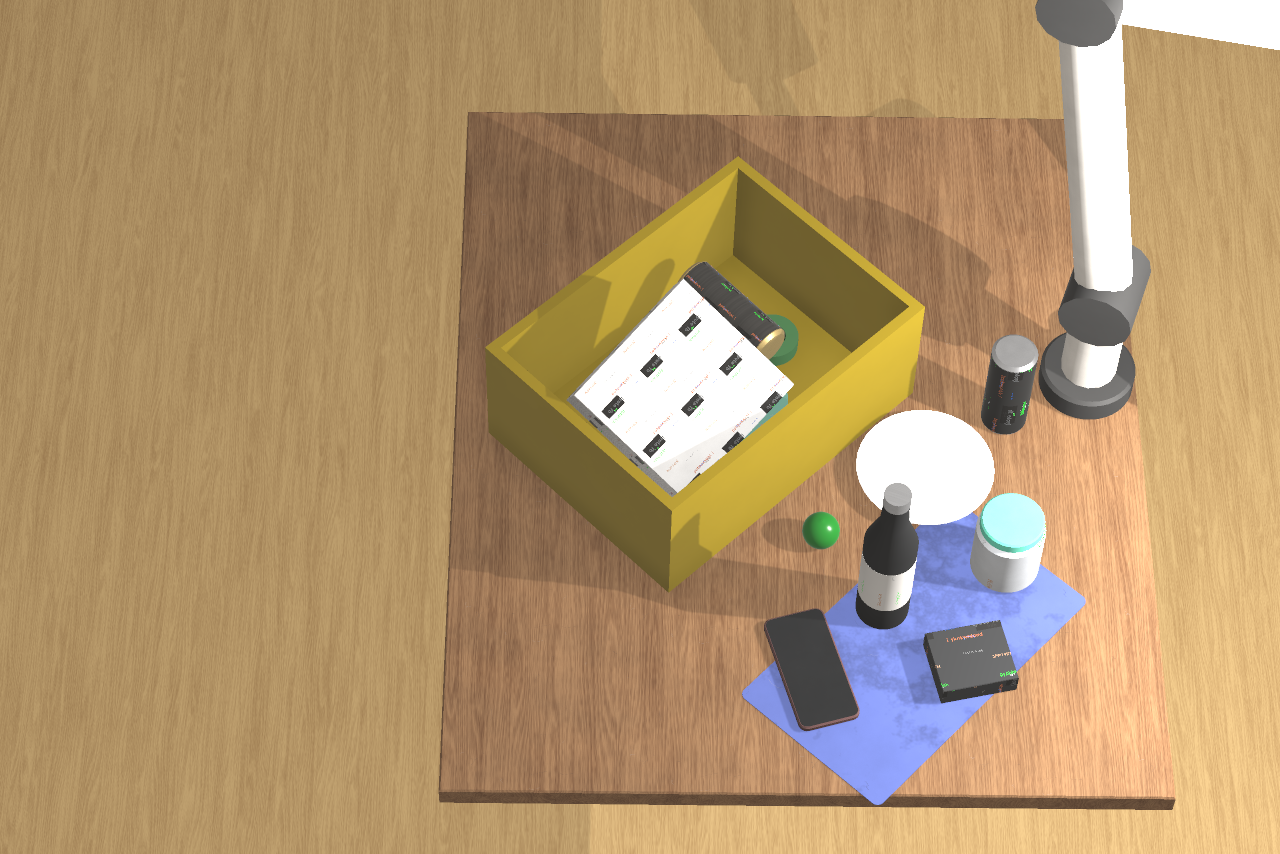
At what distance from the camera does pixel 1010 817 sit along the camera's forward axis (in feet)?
15.243

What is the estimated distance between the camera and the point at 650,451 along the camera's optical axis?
3.676 metres

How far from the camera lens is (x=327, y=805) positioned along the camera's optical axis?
15.229 feet

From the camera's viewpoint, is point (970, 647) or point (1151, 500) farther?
point (1151, 500)

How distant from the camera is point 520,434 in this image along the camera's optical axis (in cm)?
379.3

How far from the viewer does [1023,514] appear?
368.9 cm

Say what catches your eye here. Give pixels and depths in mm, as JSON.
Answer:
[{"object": "jar", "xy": [1008, 543], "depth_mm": 3667}, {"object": "ball", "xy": [820, 530], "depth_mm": 3745}]

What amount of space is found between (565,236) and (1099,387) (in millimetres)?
670

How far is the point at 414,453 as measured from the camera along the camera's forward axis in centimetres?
497.6

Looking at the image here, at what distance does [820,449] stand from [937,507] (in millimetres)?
149

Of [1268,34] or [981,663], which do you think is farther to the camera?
[981,663]

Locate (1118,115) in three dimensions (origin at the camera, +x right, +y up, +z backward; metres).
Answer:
(0.504, 0.328, -3.501)

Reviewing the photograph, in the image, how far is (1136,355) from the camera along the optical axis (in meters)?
5.096

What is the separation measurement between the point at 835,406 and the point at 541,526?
0.362 meters

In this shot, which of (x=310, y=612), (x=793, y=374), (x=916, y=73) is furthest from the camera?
(x=916, y=73)

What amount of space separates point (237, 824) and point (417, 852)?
25.5cm

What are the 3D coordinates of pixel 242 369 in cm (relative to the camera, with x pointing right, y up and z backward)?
(-60.5, 8.8, -505.8)

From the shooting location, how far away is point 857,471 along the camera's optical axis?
12.513 feet
